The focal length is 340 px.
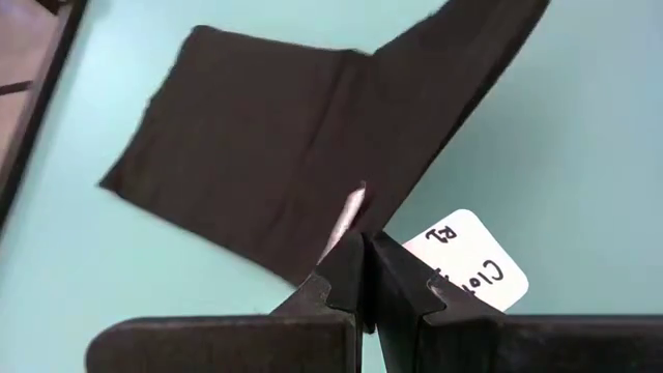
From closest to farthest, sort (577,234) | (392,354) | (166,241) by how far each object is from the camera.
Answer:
(392,354), (577,234), (166,241)

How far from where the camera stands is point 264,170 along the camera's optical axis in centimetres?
32.4

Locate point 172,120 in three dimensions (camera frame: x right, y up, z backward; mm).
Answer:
(-184, 77, -378)

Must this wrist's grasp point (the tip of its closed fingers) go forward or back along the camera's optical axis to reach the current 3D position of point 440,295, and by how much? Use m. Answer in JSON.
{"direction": "back", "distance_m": 0.045}

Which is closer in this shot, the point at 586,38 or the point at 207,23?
the point at 586,38

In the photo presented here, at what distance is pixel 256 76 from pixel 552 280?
1.071 ft

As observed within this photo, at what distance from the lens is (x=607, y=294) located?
22.2cm

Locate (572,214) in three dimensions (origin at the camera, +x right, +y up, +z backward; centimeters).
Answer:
(17.2, -1.9, -24.0)

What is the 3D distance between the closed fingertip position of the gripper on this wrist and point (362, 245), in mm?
17

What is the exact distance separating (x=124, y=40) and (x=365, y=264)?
506 millimetres

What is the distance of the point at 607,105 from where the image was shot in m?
0.252

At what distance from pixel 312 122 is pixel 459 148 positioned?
13.6 cm

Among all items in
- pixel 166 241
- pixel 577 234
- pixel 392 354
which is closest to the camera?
pixel 392 354

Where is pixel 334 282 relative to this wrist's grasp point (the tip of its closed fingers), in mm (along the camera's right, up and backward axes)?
(-10, -1, 39)

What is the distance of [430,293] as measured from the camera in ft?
0.214

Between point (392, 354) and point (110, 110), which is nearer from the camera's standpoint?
point (392, 354)

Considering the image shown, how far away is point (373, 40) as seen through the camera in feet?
1.069

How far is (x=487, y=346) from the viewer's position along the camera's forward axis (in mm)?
38

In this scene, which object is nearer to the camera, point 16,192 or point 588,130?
point 588,130

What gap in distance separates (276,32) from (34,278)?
0.392 meters

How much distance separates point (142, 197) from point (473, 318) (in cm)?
39.0

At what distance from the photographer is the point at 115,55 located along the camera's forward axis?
1.449ft

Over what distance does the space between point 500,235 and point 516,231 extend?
0.011 meters

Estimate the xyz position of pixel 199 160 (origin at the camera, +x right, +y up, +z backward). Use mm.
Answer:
(-142, 30, -351)

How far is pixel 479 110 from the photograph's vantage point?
0.279 meters

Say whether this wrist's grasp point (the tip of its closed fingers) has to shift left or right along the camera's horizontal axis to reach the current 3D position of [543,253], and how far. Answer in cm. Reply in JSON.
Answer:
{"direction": "right", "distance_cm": 14.0}

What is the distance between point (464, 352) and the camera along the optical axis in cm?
4.4
